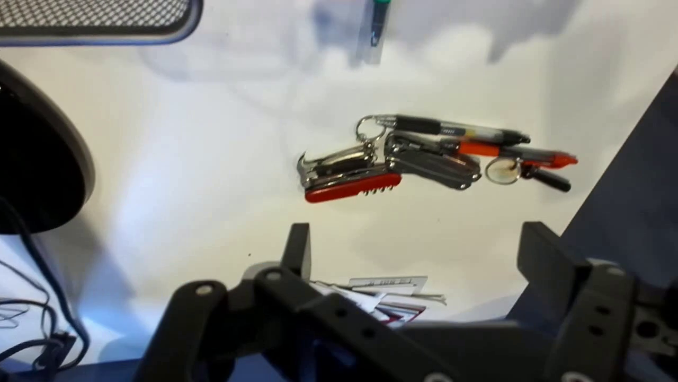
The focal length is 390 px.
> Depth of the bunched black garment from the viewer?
I'd need a view that shows the bunched black garment, and this one doesn't.
> Camera-to-green marker range?
It's 9.6 inches away.
> Can you tell me which is farther away, the surface at column 182, row 315 or the surface at column 15, row 288?
The more distant is the surface at column 15, row 288.
> Is the surface at column 592, row 194 more than 10 inches from where the picture was taken? Yes or no?
Yes
